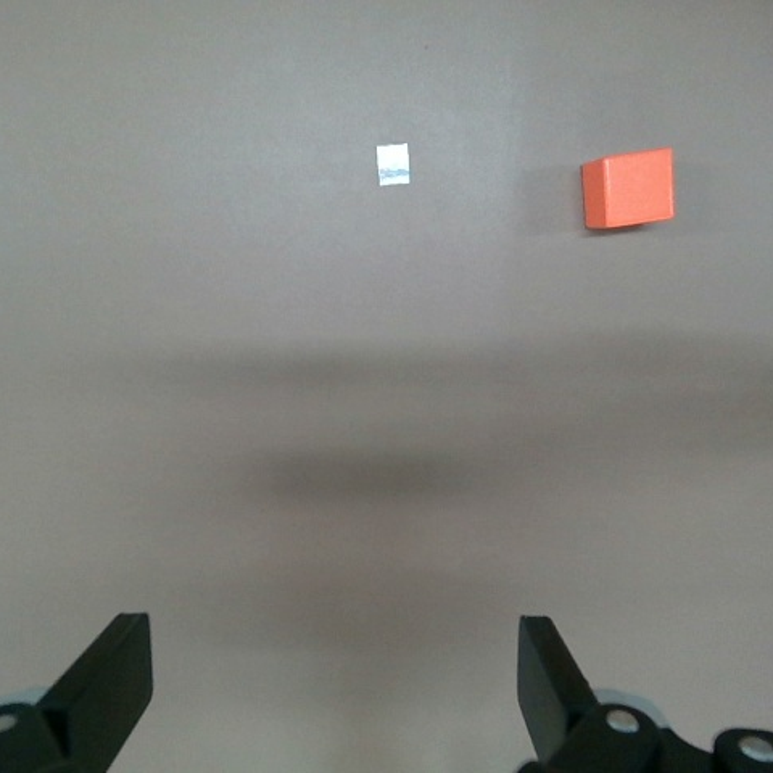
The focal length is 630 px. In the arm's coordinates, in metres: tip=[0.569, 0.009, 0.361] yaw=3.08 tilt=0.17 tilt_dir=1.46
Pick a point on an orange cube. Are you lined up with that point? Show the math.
Orange cube: at (625, 186)
Where the gripper would land: (365, 353)
Offset right in the image ~ 0.192 m
Offset up in the image ~ 0.127 m
Image right, in the arm's axes = (cos(yaw), sin(yaw)) = (cos(3.08), sin(3.08)) = (-0.998, 0.062)
Image up, in the arm's axes = (-sin(yaw), cos(yaw)) = (-0.062, -0.998)
Move = offset right * image right + offset up * image up = 0.192 * (-0.998, 0.062) + 0.127 * (-0.062, -0.998) = (-0.199, -0.115) m
Goal = tip + move = (0.569, 0.009) + (-0.199, -0.115) = (0.370, -0.106) m
Distance to move = sqrt((-0.199)**2 + (-0.115)**2) = 0.230 m
Lined up (within 0.02 m)? 0.230 >= 0.02, so no
